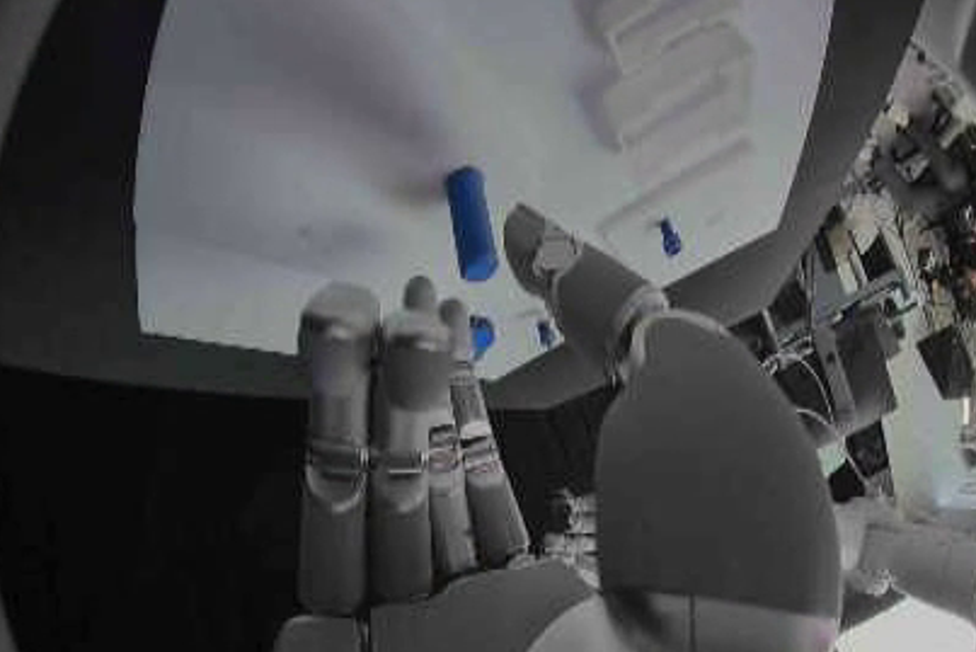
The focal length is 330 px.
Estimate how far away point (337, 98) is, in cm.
8.8
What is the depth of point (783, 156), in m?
0.175
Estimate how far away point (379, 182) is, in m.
0.127
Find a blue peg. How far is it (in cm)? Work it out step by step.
Pixel: (471, 221)
Opposite edges: (460, 169), (481, 281)
Apparent span = √((481 - 460)² + (281 - 169)²) = 114 px
Physical span ≈ 4.5 cm
Distance from the camera = focal length × physical span / apparent span = 330 × 4.5 / 114 = 13.0 cm
